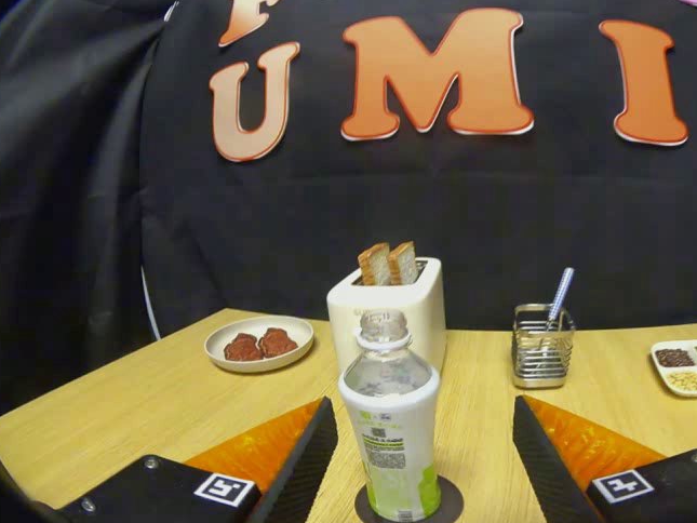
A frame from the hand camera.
Q: So how far away from us is point (x=232, y=459) in this picture? Say it as you would aloud.
A: Ten centimetres
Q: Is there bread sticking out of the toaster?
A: Yes, two slices are sticking out of the top.
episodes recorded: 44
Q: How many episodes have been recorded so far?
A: 44 episodes
Q: Looking at this photo, is the dark round coaster at (x=448, y=510) farther from the camera than the wooden table at (x=157, y=398)? (Y/N)
A: N
Q: How far away from the viewer does the plate at (x=259, y=343) sit? Say it as you would aloud.
A: Fifty-five centimetres
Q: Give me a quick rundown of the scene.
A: A two-jaw gripper with orange pads faces a plastic bottle standing on a dark round coaster on a light wooden table. Behind it are a white toaster with bread, a plate with two brown food pieces, a wire basket and a sectioned dish. A black cloth backdrop with large orange letters hangs behind the table.
Q: Depth check: is point (x=187, y=208) in front of point (x=578, y=111) from the camera's point of view? (Y/N)
A: N
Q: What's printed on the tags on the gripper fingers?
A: Black-and-white square marker patterns
